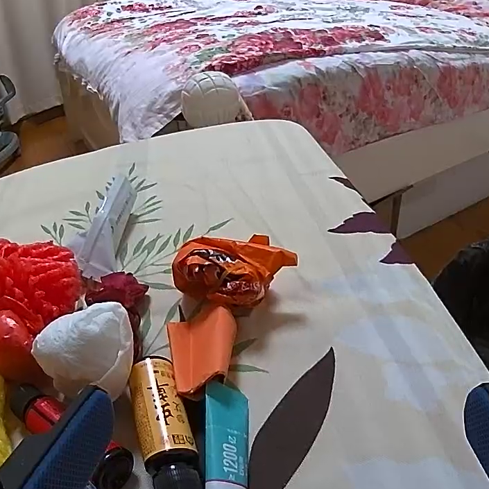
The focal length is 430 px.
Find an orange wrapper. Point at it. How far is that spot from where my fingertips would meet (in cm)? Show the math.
Where the fingertips would meet: pixel (289, 382), depth ~ 13.1 cm
Orange wrapper: pixel (220, 271), depth ~ 21.5 cm
Ahead = object depth - fingertip depth = 21.5 - 13.1 = 8.4 cm
Right of the fingertips ~ -3.5 cm
Down from the fingertips ~ -3.4 cm
Straight-line distance = sqrt(ahead**2 + right**2 + down**2) = sqrt(8.4**2 + (-3.5)**2 + (-3.4)**2) = 9.7 cm
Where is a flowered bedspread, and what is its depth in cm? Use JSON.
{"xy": [348, 62], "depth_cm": 78.0}
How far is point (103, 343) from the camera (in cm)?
16.2
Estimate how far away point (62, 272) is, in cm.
20.3
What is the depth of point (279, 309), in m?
0.240
